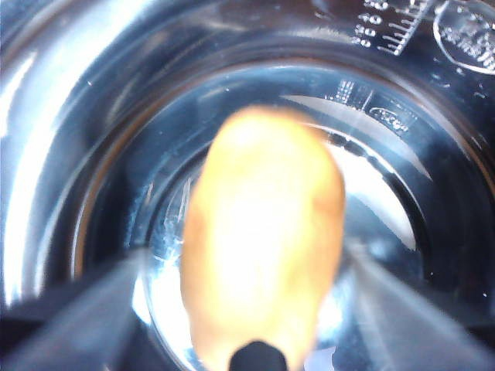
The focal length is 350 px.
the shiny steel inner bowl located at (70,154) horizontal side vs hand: left
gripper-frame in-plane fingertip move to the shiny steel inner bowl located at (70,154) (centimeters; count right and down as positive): (-7.0, -3.4)
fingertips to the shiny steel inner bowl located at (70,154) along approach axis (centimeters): 1.4
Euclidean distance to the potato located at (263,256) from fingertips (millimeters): 47
